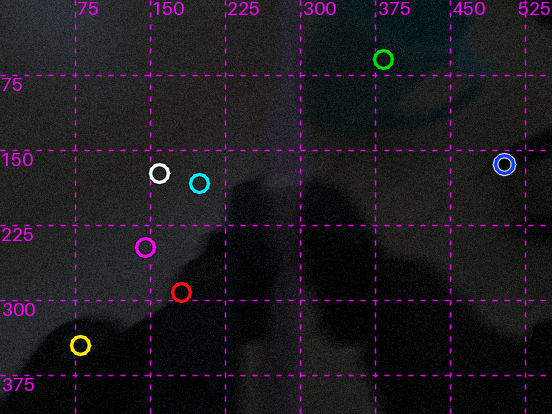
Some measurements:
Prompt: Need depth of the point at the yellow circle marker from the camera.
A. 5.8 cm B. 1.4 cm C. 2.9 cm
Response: A

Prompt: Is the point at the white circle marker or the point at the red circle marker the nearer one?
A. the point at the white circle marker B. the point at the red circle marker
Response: B

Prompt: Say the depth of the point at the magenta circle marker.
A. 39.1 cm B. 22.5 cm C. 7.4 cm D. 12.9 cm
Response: B

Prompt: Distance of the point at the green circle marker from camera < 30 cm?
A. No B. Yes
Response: B

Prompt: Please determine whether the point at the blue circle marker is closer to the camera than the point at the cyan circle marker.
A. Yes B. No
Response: B

